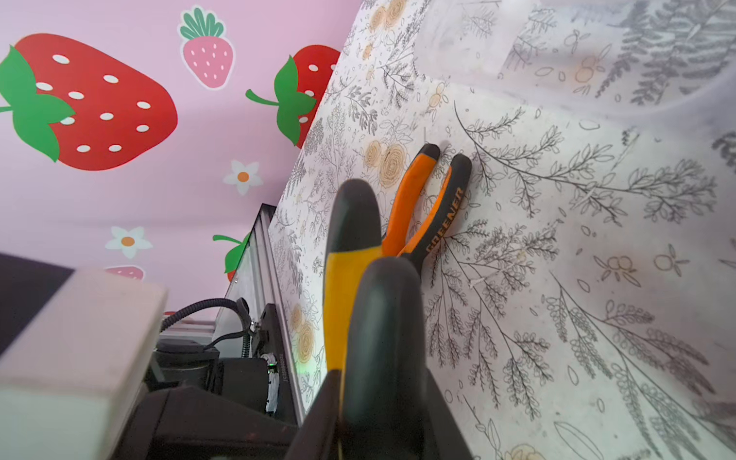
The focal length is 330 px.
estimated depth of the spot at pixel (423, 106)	27.2 cm.
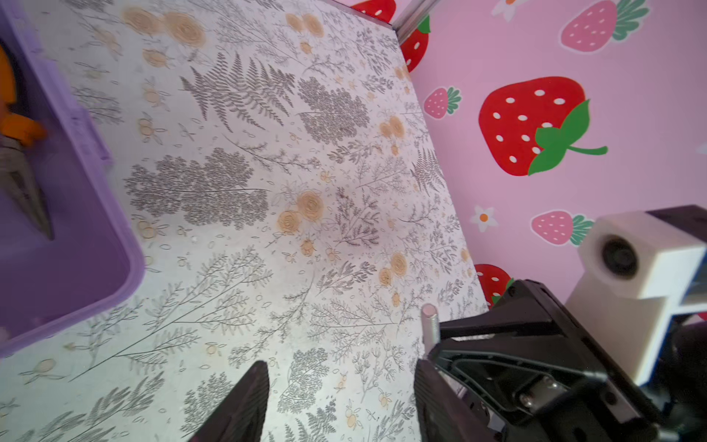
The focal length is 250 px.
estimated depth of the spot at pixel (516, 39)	47.7 cm.
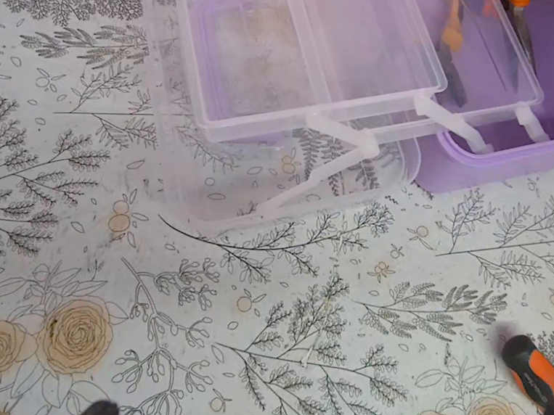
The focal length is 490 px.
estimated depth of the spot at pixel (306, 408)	30.8 cm.
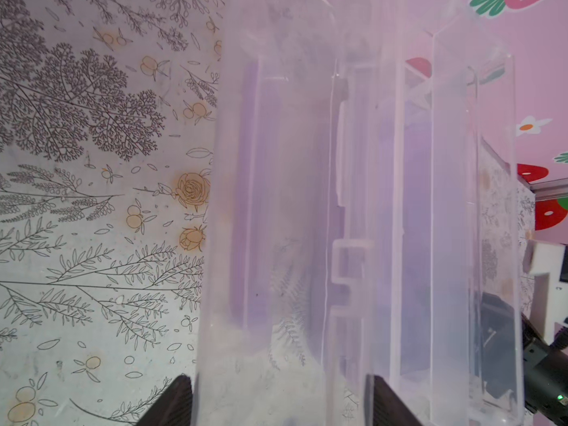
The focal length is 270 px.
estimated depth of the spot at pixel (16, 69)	18.5 cm.
